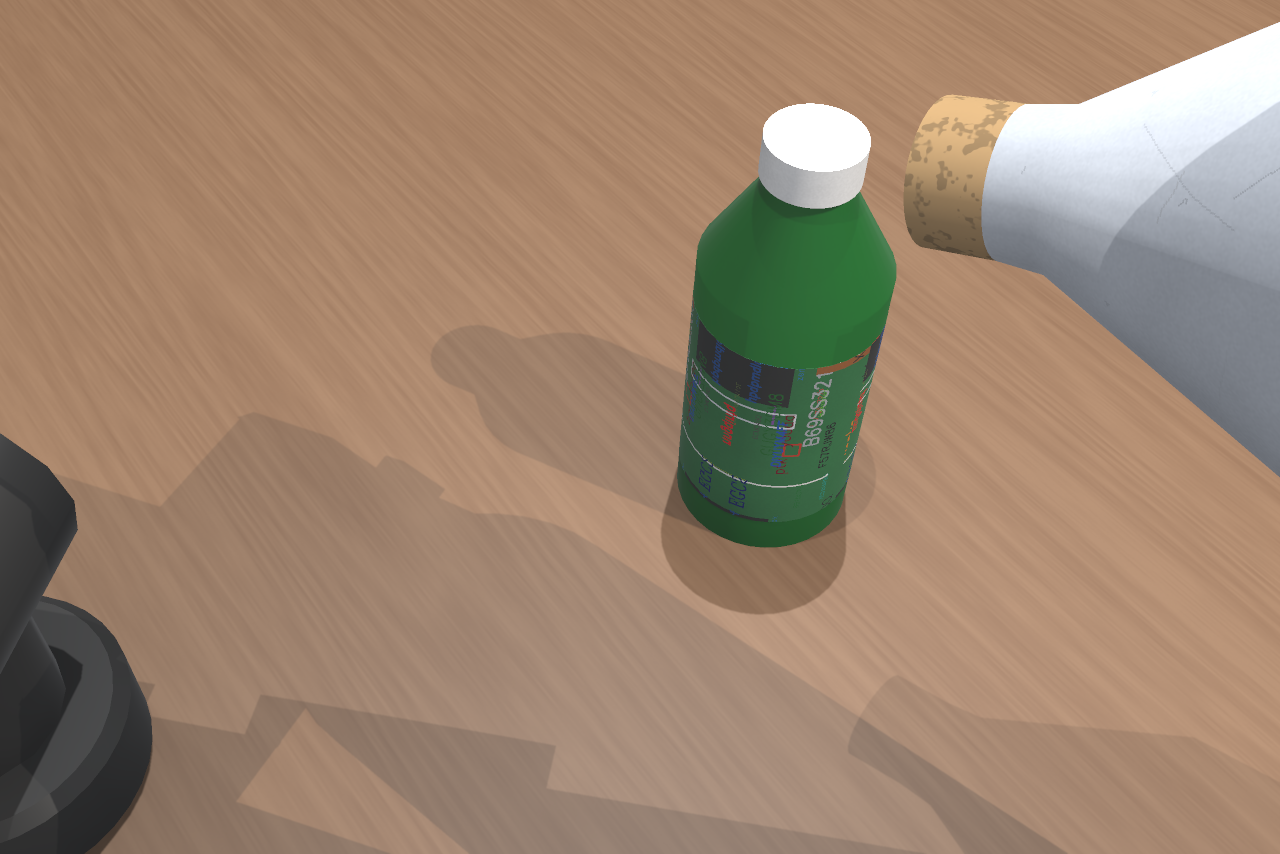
Q: From where this photo was taken, how far away is the spot at pixel <1050, 489>?
A: 50.4 centimetres
Q: Which would the camera see as farther away: the spot at pixel <46, 192> or the bottle located at <784, 335>?
A: The spot at pixel <46, 192>
Q: Need the closer of the spot at pixel <679, 462> and the spot at pixel <705, 308> to the camera.
A: The spot at pixel <705, 308>
Q: whats closer to the camera the spot at pixel <229, 473> or the spot at pixel <1260, 213>
A: The spot at pixel <1260, 213>
Q: Depth of the spot at pixel <1058, 262> from the viewer?
A: 24.7 centimetres
Q: What's the distance between the spot at pixel <679, 462> and the bottle located at <784, 335>?
A: 10.0 centimetres
